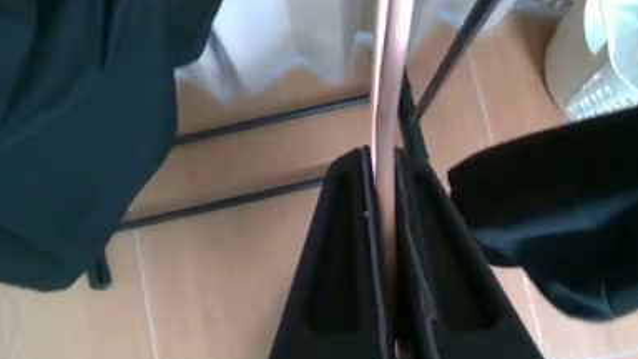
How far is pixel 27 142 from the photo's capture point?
17.54 inches

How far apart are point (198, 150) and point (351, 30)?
0.463 metres

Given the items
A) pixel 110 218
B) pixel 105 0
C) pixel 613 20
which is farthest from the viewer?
pixel 613 20

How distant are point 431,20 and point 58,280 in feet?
3.231

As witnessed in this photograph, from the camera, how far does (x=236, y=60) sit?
1.116 metres

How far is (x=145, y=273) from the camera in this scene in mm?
1264

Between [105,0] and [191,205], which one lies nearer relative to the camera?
[105,0]

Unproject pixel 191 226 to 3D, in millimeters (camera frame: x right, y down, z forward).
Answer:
(-297, 111, 1281)

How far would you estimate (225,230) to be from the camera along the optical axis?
1.276m

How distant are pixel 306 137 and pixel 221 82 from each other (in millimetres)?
237

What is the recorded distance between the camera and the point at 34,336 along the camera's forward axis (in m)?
1.240

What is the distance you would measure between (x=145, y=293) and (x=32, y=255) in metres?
0.764

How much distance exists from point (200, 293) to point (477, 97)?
2.635 feet

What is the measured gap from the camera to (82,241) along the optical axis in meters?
0.583

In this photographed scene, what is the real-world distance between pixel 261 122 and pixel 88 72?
85.4 centimetres

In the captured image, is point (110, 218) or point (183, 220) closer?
point (110, 218)

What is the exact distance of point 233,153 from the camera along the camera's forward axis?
130.7 centimetres

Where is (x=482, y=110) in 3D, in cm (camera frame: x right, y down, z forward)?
(39.4, -16.6, 130.2)

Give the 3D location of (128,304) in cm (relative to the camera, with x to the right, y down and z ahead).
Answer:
(-43.4, 28.7, 125.0)

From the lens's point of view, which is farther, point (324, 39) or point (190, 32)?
point (324, 39)

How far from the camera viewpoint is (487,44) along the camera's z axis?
4.376ft

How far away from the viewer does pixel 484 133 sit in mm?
1290

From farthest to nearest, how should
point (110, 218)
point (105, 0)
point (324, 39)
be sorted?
point (324, 39) → point (110, 218) → point (105, 0)
